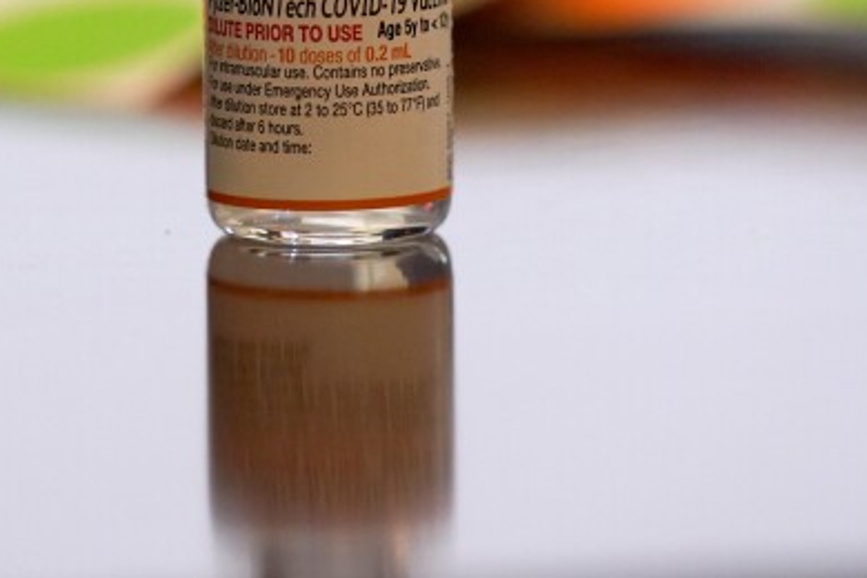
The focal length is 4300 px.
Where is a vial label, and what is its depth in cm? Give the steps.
Position in the image: (327, 85)
Edge pixels: (205, 101), (452, 70)
Apparent span = √((452 - 205)² + (101 - 70)²) = 249 px
Real span ≈ 1.7 cm
Depth = focal length · real span / apparent span = 4300 · 1.7 / 249 = 29.4 cm
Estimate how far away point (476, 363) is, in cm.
26.9
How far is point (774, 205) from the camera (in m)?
0.305
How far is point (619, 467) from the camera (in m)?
0.249
